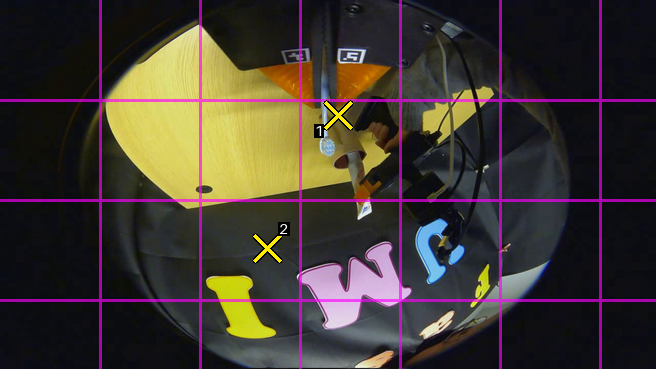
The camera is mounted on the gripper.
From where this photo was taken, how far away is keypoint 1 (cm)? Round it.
32 cm
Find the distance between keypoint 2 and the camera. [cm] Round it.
46 cm
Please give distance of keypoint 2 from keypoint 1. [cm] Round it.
48 cm
